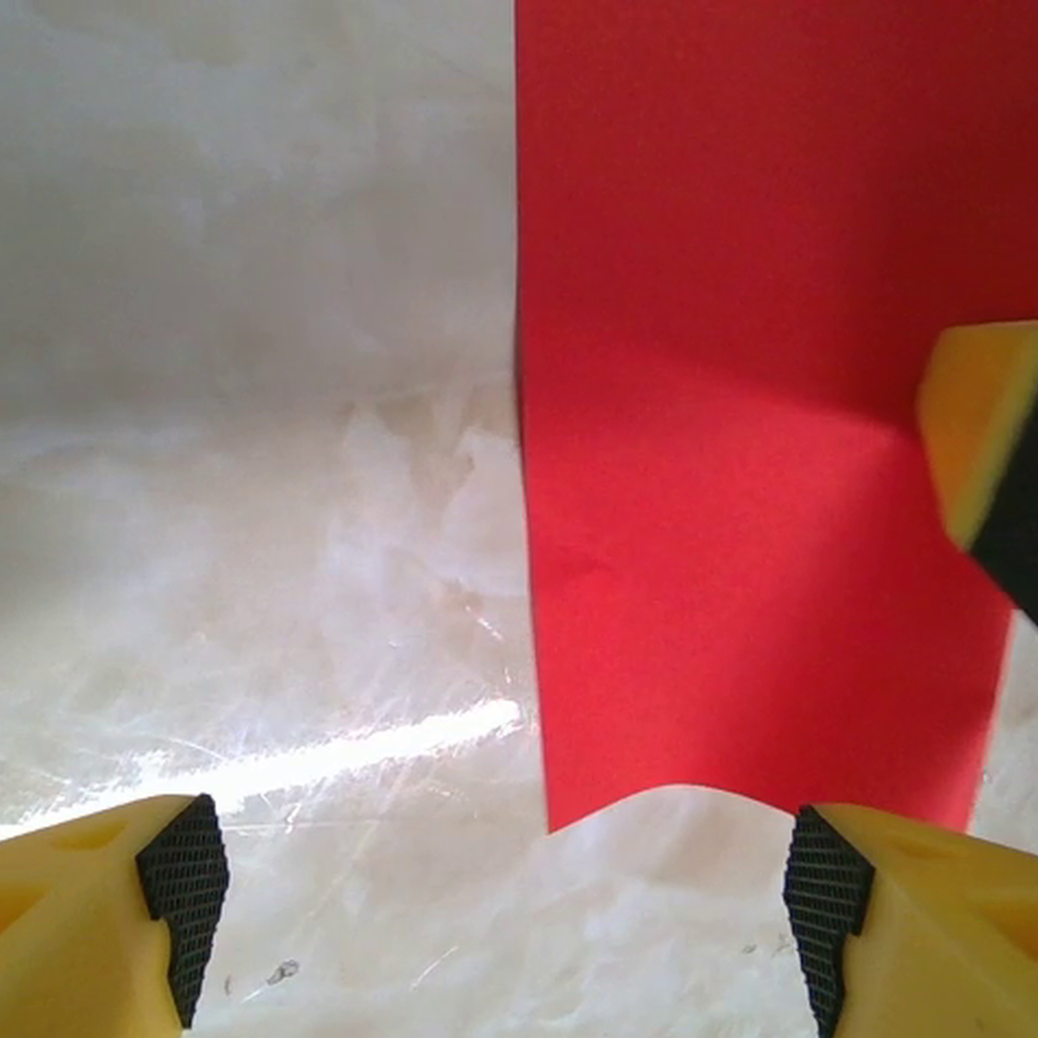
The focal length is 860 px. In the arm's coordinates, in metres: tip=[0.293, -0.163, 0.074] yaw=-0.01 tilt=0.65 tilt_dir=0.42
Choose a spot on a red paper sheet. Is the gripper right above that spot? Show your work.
Red paper sheet: pixel (771, 190)
Going straight down, the gripper lands at: (296, 672)
Offset right in the image ≈ 0.101 m
Offset up in the image ≈ 0.085 m
Image right, in the arm's axes = (cos(yaw), sin(yaw)) = (cos(-0.01), sin(-0.01)) = (1.000, -0.010)
Image up, in the arm's axes = (-sin(yaw), cos(yaw)) = (0.010, 1.000)
Move = offset right × image right + offset up × image up = 0.101 × (1.000, -0.010) + 0.085 × (0.010, 1.000) = (0.102, 0.084) m
New position = tip + move = (0.293, -0.163) + (0.102, 0.084) = (0.395, -0.079) m
Length of the move = √(0.102² + 0.084²) = 0.132 m
Lined up (within 0.02 m)? 0.132 ≥ 0.02, so no
